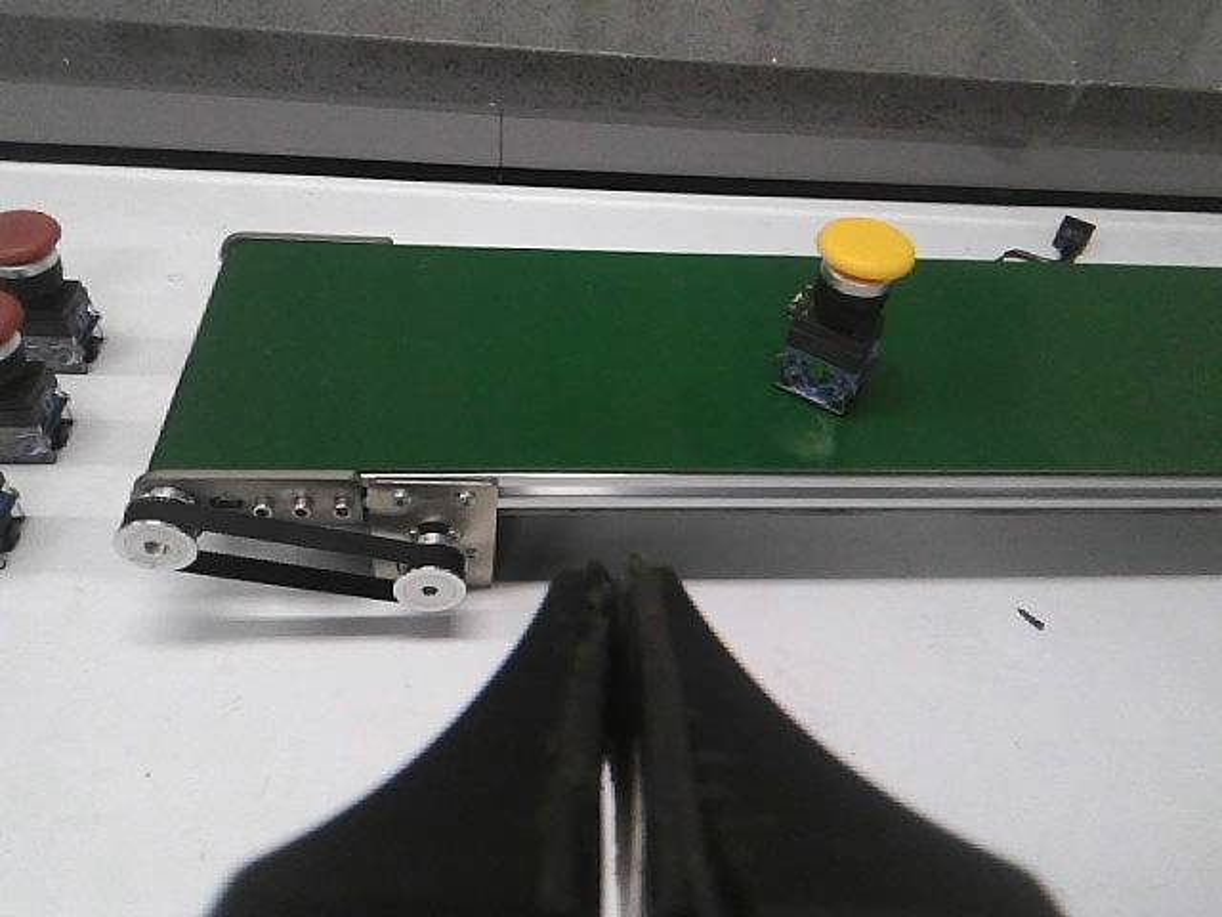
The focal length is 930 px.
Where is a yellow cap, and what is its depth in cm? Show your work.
Location: (867, 249)
Endpoints: (818, 250), (913, 250)
Size in pixels = 913 - 818 = 95 px
Physical size ≈ 3.8 cm
Depth = focal length * physical size / size in pixels = 930 * 3.8 / 95 = 37.2 cm
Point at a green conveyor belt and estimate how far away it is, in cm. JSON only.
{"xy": [363, 358], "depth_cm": 39.8}
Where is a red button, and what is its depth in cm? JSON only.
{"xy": [27, 230], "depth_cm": 42.8}
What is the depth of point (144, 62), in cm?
55.6
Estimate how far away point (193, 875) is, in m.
0.31
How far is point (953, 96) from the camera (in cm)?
61.0
